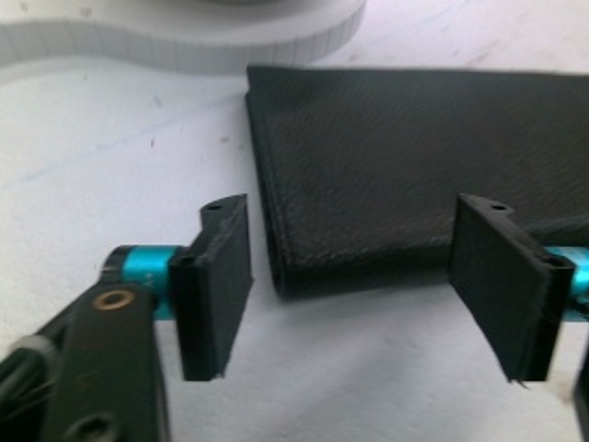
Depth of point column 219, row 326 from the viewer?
0.077 m

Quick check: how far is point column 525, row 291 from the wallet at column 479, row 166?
0.083 m

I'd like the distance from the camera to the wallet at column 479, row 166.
0.143 m

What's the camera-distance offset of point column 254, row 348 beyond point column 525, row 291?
0.043 m

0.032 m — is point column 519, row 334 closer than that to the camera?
No

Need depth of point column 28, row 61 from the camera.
0.164 m

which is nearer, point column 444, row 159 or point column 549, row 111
Point column 444, row 159

